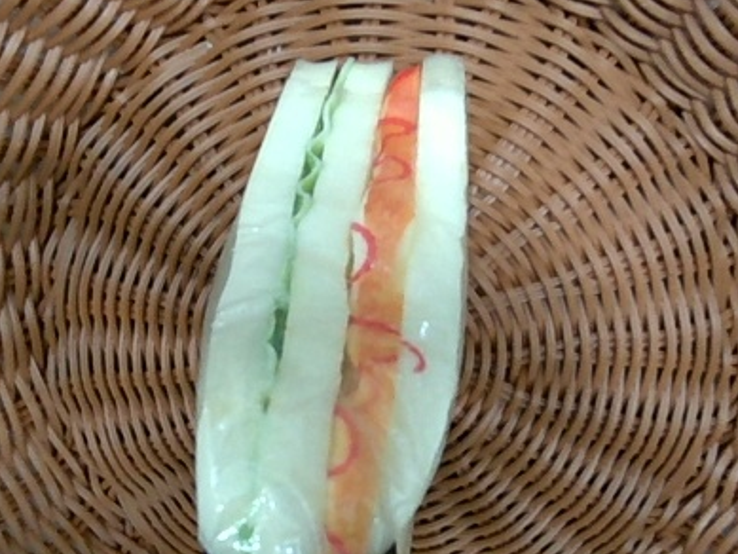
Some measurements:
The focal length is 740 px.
### If I'm looking through this camera, how far away is point (224, 19)?
21.5 cm

### How far back from the lens is point (627, 467)?
22.7 cm

### Please identify which of point (395, 236) and point (48, 80) is nearest the camera.
Point (395, 236)

### Depth to point (680, 340), please.
21.7 cm

### What's the z-distance of point (277, 450) from the camera?
13.2 cm

### Report the depth value at point (257, 29).
21.4 cm

### how far is point (627, 467) from point (680, 340) in real life
4.3 cm

